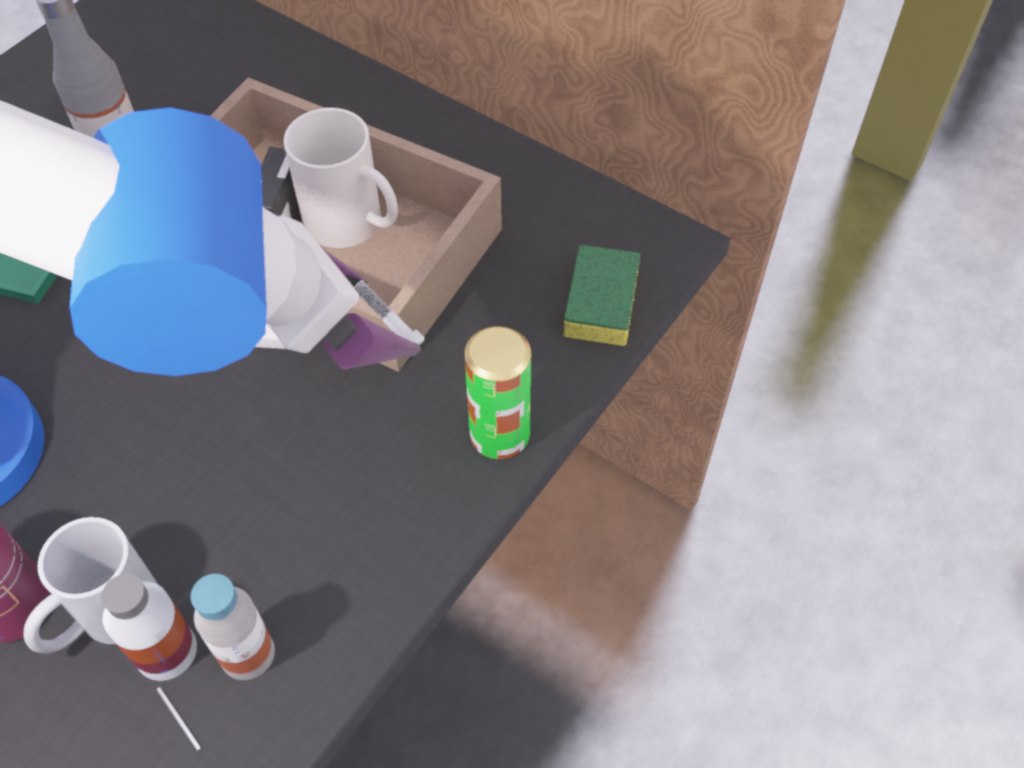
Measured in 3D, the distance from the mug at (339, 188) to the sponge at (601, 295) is twenty-seven centimetres.
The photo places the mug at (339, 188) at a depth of one hundred five centimetres.
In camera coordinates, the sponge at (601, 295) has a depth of one hundred five centimetres.
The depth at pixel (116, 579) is eighty centimetres.
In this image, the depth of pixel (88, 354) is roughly one hundred five centimetres.
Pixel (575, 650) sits one hundred sixty-eight centimetres from the camera.
